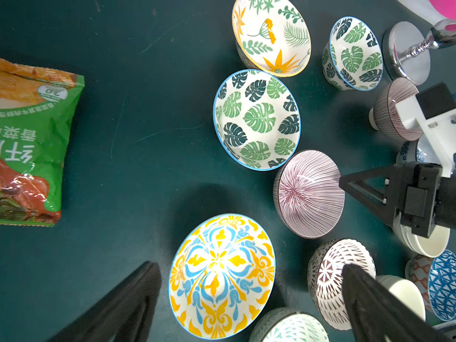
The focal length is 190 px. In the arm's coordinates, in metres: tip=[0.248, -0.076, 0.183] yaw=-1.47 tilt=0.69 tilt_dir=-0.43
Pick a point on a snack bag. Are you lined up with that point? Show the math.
Snack bag: at (28, 96)
Spot straight below the gripper: (206, 227)
Gap right in the picture ≈ -0.160 m
Gap up in the picture ≈ 0.118 m
Picture right, in the arm's axes = (cos(yaw), sin(yaw)) = (cos(-1.47), sin(-1.47)) = (0.101, -0.995)
Picture up, in the arm's axes = (-sin(yaw), cos(yaw)) = (0.995, 0.101)
Move = gap right * picture right + gap up * picture up = -0.160 * (0.101, -0.995) + 0.118 * (0.995, 0.101) = (0.101, 0.171) m
Target = tip + move = (0.248, -0.076) + (0.101, 0.171) = (0.349, 0.095) m
Distance to move = sqrt(0.101^2 + 0.171^2) = 0.199 m
Lined up (within 0.02 m)? 0.199 >= 0.02, so no
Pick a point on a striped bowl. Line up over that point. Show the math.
Striped bowl: at (307, 193)
Spot straight below the gripper: (206, 227)
Gap right in the picture ≈ 0.161 m
Gap up in the picture ≈ 0.033 m
Picture right, in the arm's axes = (cos(yaw), sin(yaw)) = (cos(-1.47), sin(-1.47)) = (0.101, -0.995)
Picture up, in the arm's axes = (-sin(yaw), cos(yaw)) = (0.995, 0.101)
Move = gap right * picture right + gap up * picture up = 0.161 * (0.101, -0.995) + 0.033 * (0.995, 0.101) = (0.049, -0.157) m
Target = tip + move = (0.248, -0.076) + (0.049, -0.157) = (0.297, -0.233) m
Distance to move = sqrt(0.049^2 + (-0.157)^2) = 0.164 m
Already lined up (within 0.02 m)? 0.164 >= 0.02, so no
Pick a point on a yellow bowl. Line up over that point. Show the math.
Yellow bowl: at (269, 26)
Spot straight below the gripper: (206, 227)
Gap right in the picture ≈ 0.095 m
Gap up in the picture ≈ 0.274 m
Picture right, in the arm's axes = (cos(yaw), sin(yaw)) = (cos(-1.47), sin(-1.47)) = (0.101, -0.995)
Picture up, in the arm's axes = (-sin(yaw), cos(yaw)) = (0.995, 0.101)
Move = gap right * picture right + gap up * picture up = 0.095 * (0.101, -0.995) + 0.274 * (0.995, 0.101) = (0.282, -0.067) m
Target = tip + move = (0.248, -0.076) + (0.282, -0.067) = (0.530, -0.143) m
Distance to move = sqrt(0.282^2 + (-0.067)^2) = 0.290 m
Already lined up (within 0.02 m)? 0.290 >= 0.02, so no
